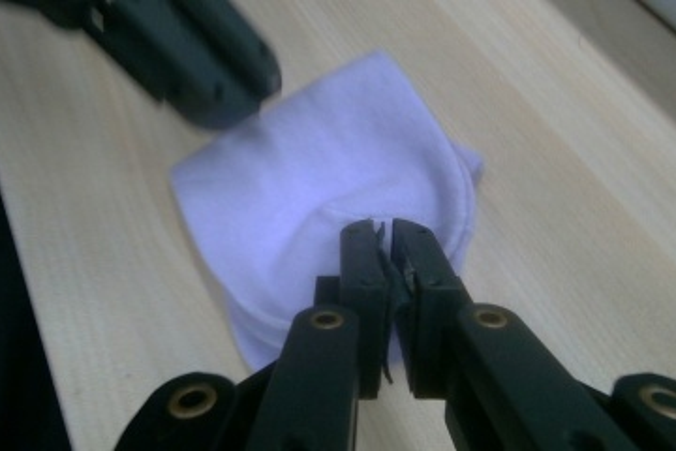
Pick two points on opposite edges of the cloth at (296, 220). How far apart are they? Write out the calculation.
Physical size ~ 7.1 cm
Opposite edges: (209, 264), (449, 143)
Size in the image = sqrt((449 - 209)**2 + (264 - 143)**2) = 269 px
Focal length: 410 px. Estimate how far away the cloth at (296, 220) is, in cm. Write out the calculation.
Depth = focal length * physical size / size in the image = 410 * 7.1 / 269 = 10.8 cm
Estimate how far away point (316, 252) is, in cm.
10.3
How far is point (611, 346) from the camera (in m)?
0.125
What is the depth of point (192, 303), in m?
0.134
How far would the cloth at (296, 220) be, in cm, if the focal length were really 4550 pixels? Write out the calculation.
Depth = focal length * physical size / size in the image = 4550 * 7.1 / 269 = 120.1 cm
